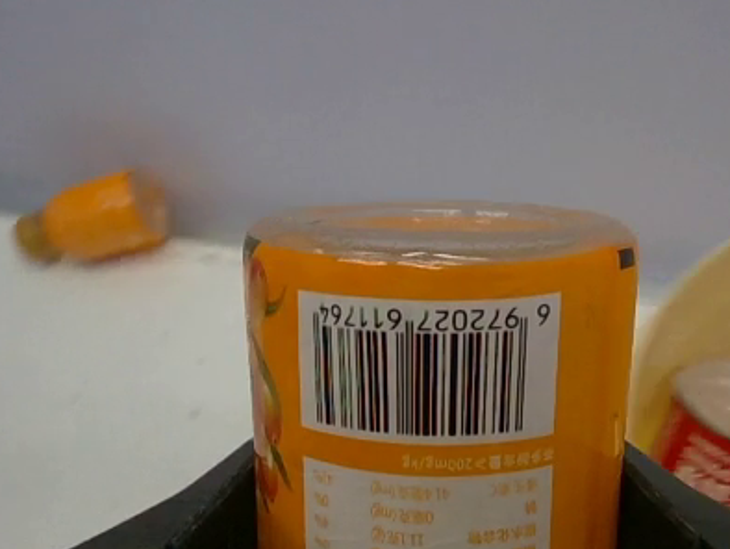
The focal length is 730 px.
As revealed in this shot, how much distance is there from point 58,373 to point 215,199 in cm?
19.1

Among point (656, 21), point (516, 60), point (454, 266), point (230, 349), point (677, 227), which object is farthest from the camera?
point (230, 349)

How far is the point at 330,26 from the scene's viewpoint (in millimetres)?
488

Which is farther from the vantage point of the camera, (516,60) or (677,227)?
(677,227)

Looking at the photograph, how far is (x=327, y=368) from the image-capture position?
0.092 meters

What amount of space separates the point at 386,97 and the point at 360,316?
1.467 feet

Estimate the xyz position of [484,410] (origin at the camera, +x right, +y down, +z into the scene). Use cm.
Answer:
(1.5, 1.7, 9.0)

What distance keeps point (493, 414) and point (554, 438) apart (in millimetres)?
10

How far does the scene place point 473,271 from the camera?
0.085 meters

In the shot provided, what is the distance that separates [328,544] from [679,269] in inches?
20.68

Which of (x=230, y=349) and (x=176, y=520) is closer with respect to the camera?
(x=176, y=520)

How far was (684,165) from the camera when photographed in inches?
19.03

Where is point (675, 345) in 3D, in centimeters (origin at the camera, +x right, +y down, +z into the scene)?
(12.7, 2.9, 28.5)

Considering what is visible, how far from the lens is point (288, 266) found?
0.305 ft

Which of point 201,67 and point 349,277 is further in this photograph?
point 201,67

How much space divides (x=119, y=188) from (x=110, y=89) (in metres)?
0.078

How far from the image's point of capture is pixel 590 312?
93mm

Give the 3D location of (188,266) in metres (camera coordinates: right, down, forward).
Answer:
(-0.150, -0.006, 0.651)

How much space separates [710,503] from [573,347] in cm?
3.2

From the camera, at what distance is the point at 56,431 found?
56.1 centimetres

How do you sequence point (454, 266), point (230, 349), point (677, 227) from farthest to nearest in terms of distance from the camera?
1. point (230, 349)
2. point (677, 227)
3. point (454, 266)

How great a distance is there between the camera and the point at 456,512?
0.093 m

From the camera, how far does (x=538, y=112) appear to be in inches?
19.16
